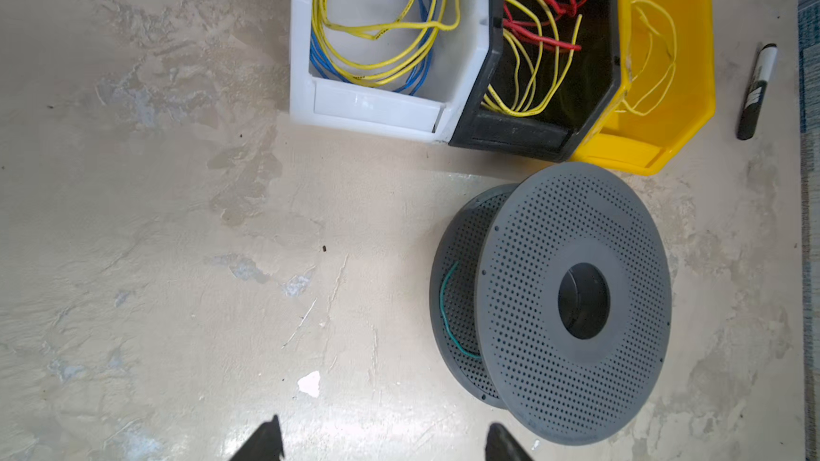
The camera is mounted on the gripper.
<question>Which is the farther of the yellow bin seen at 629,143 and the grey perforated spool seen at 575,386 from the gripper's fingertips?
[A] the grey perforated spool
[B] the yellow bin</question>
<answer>B</answer>
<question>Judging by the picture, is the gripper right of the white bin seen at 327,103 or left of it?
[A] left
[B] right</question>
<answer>B</answer>
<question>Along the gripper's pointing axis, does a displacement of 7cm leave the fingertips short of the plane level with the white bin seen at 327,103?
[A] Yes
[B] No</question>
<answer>A</answer>
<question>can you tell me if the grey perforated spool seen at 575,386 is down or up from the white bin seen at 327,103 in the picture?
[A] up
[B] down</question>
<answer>B</answer>
